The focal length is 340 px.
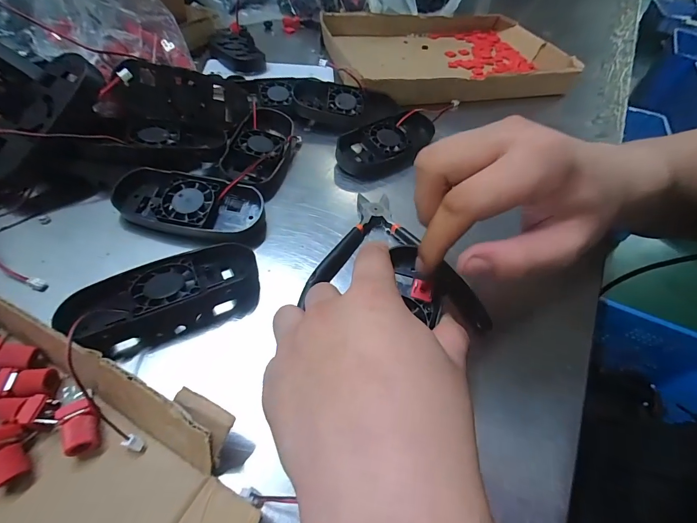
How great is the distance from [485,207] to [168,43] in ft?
1.16

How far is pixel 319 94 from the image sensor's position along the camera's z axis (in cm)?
38.3

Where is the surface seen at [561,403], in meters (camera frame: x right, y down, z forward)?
(0.134, 0.090, 0.217)

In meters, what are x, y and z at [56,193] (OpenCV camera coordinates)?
(-0.252, -0.059, 0.297)

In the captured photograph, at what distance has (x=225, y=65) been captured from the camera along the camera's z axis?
0.44 meters

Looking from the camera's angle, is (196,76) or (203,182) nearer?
(203,182)

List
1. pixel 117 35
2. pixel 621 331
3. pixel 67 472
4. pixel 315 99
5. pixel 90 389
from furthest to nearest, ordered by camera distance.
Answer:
pixel 621 331 → pixel 315 99 → pixel 117 35 → pixel 90 389 → pixel 67 472

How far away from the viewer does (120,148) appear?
27.2 centimetres

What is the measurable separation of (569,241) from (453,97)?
322mm

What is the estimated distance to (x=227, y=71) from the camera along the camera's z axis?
1.401ft

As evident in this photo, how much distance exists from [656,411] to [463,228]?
112.7 cm

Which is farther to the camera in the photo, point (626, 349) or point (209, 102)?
point (626, 349)

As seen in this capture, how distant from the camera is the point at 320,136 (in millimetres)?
373

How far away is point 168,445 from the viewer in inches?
6.86

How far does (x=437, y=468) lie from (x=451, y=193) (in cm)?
12.2

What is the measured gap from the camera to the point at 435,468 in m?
0.11

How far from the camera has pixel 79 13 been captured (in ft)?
0.96

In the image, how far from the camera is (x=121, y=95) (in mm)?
295

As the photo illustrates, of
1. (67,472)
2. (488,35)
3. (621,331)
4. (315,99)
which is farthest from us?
(621,331)

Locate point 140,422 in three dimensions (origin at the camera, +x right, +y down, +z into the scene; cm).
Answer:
(-10.9, 8.4, 18.0)

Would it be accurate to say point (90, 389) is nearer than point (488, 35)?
Yes

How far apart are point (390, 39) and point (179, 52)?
0.36 meters
